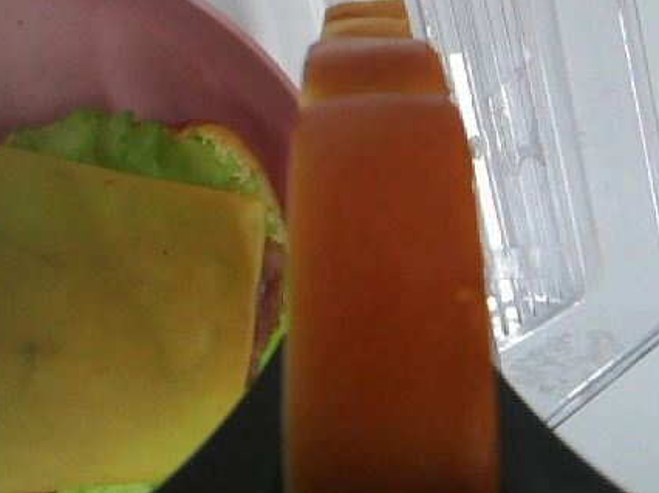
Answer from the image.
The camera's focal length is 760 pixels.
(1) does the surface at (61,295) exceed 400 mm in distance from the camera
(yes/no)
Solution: no
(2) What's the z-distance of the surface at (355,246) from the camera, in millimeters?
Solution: 67 mm
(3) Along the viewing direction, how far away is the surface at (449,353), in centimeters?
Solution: 6.6 cm
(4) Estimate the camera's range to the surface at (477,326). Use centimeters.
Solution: 6.6 cm
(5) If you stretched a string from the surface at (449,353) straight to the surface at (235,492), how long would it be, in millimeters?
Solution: 27 mm
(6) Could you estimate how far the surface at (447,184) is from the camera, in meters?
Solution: 0.068 m
